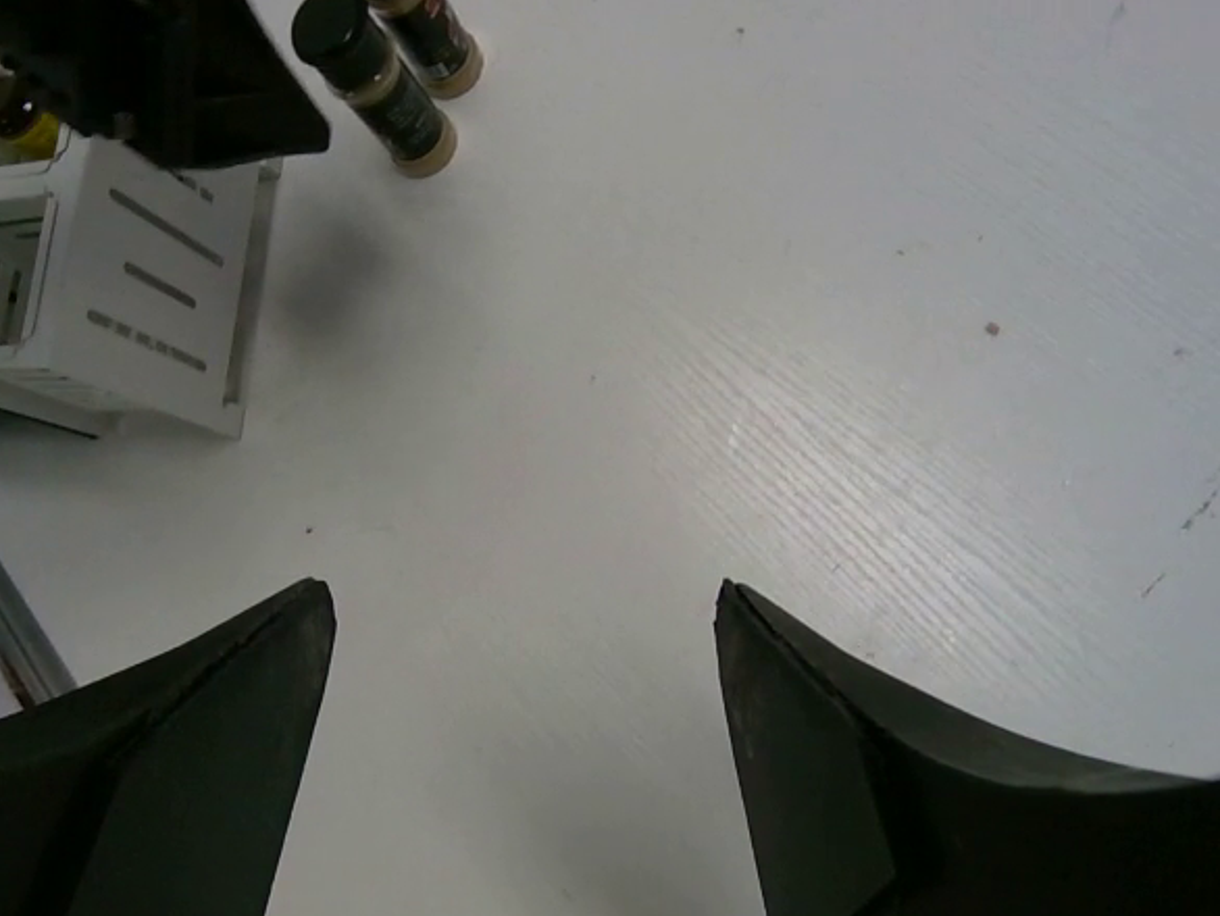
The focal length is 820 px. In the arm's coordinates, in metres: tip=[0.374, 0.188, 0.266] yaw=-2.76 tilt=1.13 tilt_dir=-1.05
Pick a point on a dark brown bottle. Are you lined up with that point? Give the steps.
Dark brown bottle: at (338, 40)
Spot straight below the gripper: (696, 658)
Offset right in the picture ≈ -0.142 m
Offset up in the picture ≈ 0.276 m
Picture right, in the arm's axes = (cos(yaw), sin(yaw)) = (cos(-2.76), sin(-2.76)) = (-0.928, -0.372)
Picture up, in the arm's axes = (-sin(yaw), cos(yaw)) = (0.372, -0.928)
Move = offset right × picture right + offset up × picture up = -0.142 × (-0.928, -0.372) + 0.276 × (0.372, -0.928) = (0.234, -0.203) m
Target = tip + move = (0.374, 0.188) + (0.234, -0.203) = (0.608, -0.015) m
Length of the move = √(0.234² + (-0.203)²) = 0.310 m
Lined up (within 0.02 m)? 0.310 ≥ 0.02, so no
